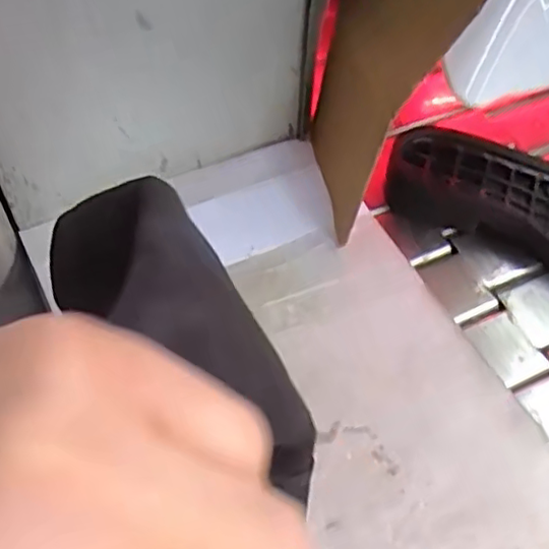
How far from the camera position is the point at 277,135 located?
531mm

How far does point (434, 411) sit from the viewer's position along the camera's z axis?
1.307ft

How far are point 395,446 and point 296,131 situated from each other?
0.883 feet

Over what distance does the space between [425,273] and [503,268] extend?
6.7 cm

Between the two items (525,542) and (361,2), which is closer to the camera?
(525,542)

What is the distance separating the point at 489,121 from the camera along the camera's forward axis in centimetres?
65.6

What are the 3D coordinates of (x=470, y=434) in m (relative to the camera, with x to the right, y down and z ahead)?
(0.119, 0.098, 0.387)

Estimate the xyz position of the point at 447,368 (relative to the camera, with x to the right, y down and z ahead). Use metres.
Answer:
(0.113, 0.062, 0.420)

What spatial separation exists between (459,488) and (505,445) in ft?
0.138

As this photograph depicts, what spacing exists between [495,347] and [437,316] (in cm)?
7.9

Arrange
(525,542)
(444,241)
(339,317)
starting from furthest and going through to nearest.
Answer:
(444,241) > (339,317) > (525,542)

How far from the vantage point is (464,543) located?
347mm

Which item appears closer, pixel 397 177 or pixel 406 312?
pixel 406 312

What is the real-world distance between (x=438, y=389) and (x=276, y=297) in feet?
0.410

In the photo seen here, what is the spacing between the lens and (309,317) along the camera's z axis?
43.7cm

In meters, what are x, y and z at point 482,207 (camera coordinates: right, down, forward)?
(0.173, -0.054, 0.553)

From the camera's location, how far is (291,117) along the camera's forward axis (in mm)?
519

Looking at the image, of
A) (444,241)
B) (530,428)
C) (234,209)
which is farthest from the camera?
(444,241)

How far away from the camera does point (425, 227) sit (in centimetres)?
55.7

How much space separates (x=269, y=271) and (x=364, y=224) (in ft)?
0.269

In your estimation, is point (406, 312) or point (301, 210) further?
point (301, 210)

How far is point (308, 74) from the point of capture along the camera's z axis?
492 millimetres

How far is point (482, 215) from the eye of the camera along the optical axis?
55.4 centimetres
